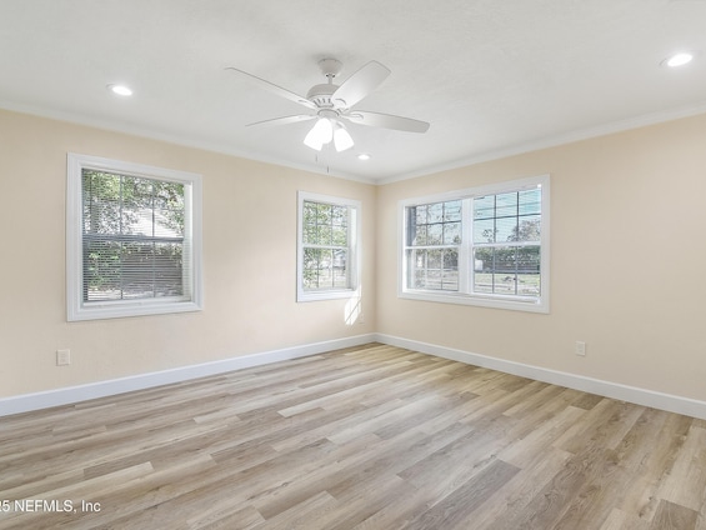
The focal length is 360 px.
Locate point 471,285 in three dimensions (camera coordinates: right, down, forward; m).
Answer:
(1.56, 0.27, 4.61)

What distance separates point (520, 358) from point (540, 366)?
0.23 meters

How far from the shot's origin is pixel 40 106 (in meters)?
3.15

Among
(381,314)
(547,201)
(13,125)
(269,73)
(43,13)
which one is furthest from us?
(381,314)

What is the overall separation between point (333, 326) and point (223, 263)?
1844mm

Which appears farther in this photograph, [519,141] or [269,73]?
[519,141]

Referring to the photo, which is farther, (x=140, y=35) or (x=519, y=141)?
(x=519, y=141)

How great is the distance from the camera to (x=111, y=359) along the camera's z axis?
11.5ft

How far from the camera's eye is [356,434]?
268 cm

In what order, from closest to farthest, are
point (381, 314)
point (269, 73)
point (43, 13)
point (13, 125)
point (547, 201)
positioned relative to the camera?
1. point (43, 13)
2. point (269, 73)
3. point (13, 125)
4. point (547, 201)
5. point (381, 314)

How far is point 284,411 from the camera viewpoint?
3090 millimetres

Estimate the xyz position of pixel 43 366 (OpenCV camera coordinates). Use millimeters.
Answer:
(-2701, 891, 3215)

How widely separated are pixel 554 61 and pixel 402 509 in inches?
112

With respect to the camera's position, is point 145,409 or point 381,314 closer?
point 145,409

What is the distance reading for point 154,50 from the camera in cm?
229

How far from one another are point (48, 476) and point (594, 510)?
3104 millimetres

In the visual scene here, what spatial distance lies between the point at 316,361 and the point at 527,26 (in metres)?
3.96

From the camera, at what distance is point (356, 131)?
3597 mm

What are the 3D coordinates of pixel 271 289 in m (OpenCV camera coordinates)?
(-1.03, 0.31, 4.59)

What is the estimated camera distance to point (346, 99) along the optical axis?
87.8 inches

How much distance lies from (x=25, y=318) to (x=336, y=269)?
3.44 meters

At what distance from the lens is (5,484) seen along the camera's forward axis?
6.97 feet

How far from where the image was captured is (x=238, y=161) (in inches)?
168
